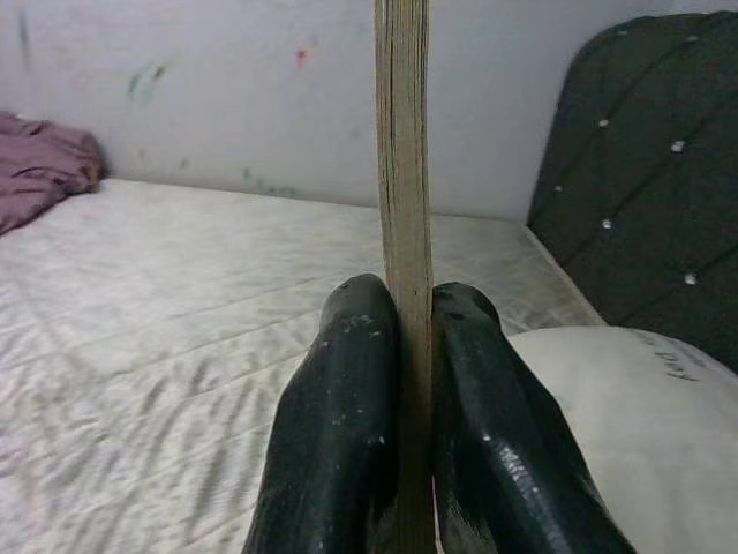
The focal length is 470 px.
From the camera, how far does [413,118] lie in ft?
0.276

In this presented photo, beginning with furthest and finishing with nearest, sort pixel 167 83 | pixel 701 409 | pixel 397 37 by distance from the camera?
pixel 167 83 → pixel 701 409 → pixel 397 37

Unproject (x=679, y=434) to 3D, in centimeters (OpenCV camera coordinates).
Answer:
(28.2, 14.5, 42.8)

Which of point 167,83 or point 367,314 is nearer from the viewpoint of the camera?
point 367,314

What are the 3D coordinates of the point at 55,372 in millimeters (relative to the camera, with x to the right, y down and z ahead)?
(-432, 131, 641)

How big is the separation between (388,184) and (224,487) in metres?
0.519

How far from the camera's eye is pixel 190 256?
0.976 m

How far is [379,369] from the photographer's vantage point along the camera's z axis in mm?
66

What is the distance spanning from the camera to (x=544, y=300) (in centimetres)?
97.0

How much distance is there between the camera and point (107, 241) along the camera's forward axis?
3.270 feet

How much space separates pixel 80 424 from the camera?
56.7 centimetres

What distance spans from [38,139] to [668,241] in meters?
1.485

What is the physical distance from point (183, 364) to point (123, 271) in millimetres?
323

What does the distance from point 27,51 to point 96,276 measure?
2.635 feet

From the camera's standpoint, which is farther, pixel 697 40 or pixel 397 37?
pixel 697 40

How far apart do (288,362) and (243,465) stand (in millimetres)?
193

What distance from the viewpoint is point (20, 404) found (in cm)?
58.4

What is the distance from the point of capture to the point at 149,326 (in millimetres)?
753

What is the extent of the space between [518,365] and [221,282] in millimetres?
885

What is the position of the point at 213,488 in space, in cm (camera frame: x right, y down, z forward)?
(-17.1, 23.0, 50.8)

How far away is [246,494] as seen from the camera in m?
0.507

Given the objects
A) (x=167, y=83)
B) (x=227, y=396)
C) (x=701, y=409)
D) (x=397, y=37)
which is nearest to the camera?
(x=397, y=37)

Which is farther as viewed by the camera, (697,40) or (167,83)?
(167,83)
